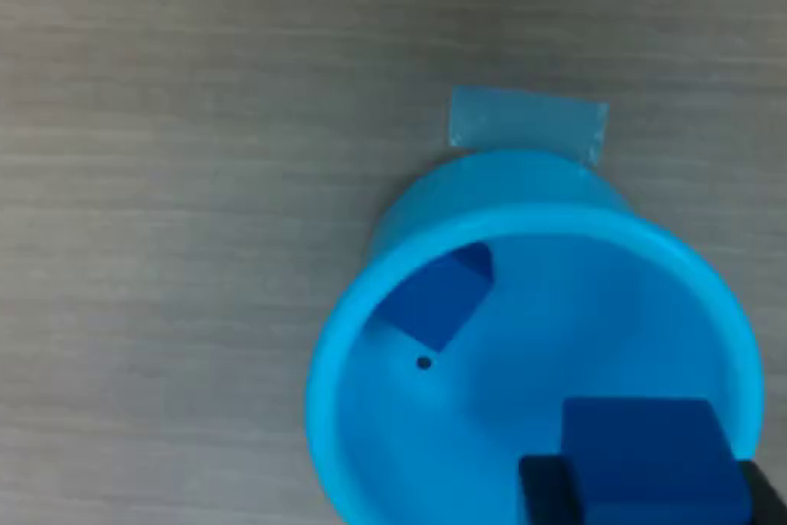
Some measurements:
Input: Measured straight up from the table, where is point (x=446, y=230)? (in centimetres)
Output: 7.5 cm
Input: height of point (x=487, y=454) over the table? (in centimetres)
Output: 2.8 cm
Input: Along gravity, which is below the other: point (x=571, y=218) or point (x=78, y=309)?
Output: point (x=78, y=309)
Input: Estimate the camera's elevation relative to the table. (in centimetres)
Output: 25.1 cm
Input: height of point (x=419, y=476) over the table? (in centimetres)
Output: 4.8 cm
